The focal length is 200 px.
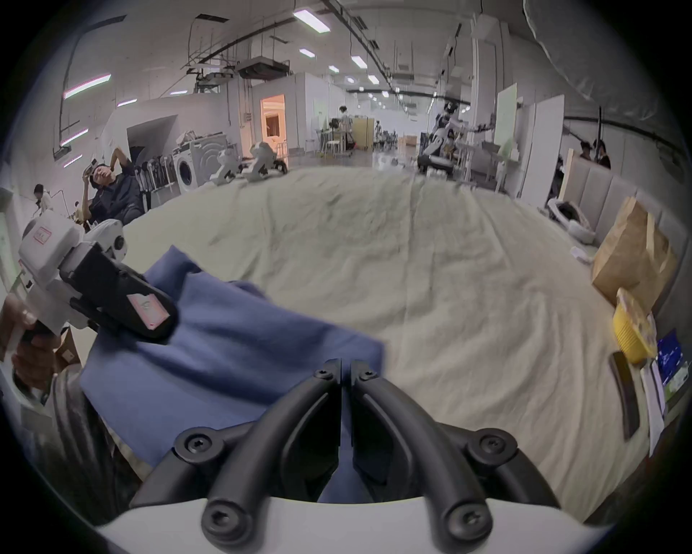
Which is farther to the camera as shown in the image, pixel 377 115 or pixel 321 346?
pixel 377 115

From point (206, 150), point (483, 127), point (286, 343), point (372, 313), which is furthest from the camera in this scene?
point (483, 127)

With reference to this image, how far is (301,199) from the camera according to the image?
0.50 meters

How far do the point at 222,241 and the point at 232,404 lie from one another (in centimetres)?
29.6

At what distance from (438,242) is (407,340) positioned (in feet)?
0.71

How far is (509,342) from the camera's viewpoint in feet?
0.58

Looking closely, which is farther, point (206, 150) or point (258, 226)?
point (206, 150)

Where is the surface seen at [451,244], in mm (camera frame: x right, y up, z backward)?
(188, 58, -334)

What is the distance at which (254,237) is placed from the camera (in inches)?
13.37

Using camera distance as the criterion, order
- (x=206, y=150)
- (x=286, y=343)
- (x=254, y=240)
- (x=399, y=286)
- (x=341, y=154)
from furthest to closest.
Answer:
(x=341, y=154) → (x=206, y=150) → (x=254, y=240) → (x=399, y=286) → (x=286, y=343)

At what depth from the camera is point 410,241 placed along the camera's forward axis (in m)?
0.34

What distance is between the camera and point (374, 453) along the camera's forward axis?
64mm

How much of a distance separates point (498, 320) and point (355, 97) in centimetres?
756.5

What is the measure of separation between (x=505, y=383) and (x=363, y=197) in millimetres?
504

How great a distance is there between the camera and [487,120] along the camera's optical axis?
3.30 m

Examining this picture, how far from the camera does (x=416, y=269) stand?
0.28 metres

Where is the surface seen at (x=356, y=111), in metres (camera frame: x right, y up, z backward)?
(0.344, 5.375, -5.257)

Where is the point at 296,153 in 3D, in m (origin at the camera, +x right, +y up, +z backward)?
(-1.611, 4.055, -5.829)

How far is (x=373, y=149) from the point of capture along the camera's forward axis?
586.9cm

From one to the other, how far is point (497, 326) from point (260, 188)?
0.75 metres

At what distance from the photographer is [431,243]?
331mm

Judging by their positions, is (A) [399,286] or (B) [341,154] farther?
(B) [341,154]

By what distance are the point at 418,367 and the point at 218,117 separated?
8.27 metres
